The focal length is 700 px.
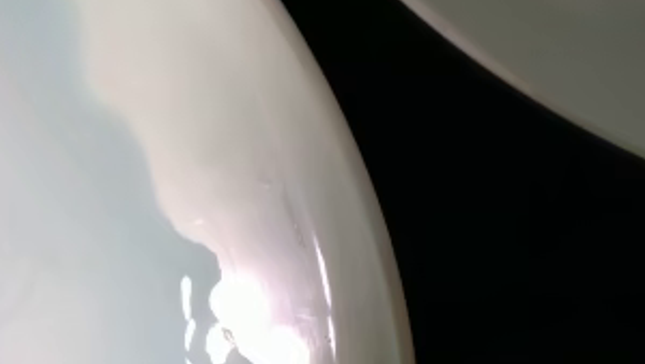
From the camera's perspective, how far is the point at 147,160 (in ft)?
0.336

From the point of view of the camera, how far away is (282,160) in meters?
0.095

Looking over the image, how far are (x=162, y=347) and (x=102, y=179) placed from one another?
0.088 feet

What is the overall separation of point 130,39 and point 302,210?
3.4 centimetres

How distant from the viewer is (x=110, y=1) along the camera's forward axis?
9.9 cm

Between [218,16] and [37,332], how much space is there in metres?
0.059

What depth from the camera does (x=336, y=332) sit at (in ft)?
0.318

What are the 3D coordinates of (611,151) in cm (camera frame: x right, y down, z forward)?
(3.7, -0.4, 8.7)

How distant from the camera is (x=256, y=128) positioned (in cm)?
9.6

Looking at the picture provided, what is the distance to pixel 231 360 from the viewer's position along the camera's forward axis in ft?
0.344

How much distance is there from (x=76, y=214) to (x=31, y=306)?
0.060 feet

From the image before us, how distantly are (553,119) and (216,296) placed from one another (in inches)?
2.12

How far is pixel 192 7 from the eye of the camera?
96 mm

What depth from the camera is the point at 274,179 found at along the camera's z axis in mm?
96

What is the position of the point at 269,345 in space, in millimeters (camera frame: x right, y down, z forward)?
(-7, 24, 102)

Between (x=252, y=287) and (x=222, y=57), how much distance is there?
3.3cm

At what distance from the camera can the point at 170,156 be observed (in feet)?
0.332

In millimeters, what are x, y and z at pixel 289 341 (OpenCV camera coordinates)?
(-5, 23, 101)
